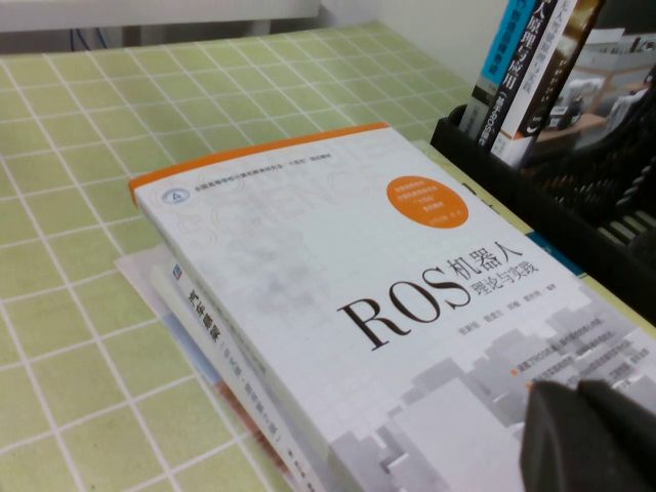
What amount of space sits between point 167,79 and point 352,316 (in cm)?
36.4

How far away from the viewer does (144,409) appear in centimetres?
30.2

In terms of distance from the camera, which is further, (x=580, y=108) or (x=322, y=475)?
(x=580, y=108)

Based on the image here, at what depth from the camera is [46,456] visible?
10.93 inches

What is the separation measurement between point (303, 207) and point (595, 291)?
159 millimetres

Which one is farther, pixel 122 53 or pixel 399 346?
pixel 122 53

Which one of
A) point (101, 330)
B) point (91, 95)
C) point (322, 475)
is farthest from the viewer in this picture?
point (91, 95)

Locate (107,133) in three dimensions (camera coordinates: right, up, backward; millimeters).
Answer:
(-161, 91, -471)

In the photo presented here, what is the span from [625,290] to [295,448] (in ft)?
0.754

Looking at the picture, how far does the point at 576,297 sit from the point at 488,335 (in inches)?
2.69

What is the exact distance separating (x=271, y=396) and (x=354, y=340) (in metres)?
0.042

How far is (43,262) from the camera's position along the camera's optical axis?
1.184 ft

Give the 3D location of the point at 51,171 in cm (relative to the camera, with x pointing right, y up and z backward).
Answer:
(-18.2, 5.6, -42.4)

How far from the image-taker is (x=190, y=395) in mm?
312

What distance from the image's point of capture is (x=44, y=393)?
300 millimetres

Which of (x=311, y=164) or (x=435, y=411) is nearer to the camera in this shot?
(x=435, y=411)

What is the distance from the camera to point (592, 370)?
28.2 cm

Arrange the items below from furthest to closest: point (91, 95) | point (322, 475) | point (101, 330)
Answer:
point (91, 95) > point (101, 330) > point (322, 475)

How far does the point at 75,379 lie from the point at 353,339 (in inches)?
5.68

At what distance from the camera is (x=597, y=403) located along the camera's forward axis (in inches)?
3.97

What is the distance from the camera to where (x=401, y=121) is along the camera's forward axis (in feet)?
1.958

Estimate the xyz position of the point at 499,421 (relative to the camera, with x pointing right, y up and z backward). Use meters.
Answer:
(0.071, -0.067, -0.247)

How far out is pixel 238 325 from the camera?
10.26 inches
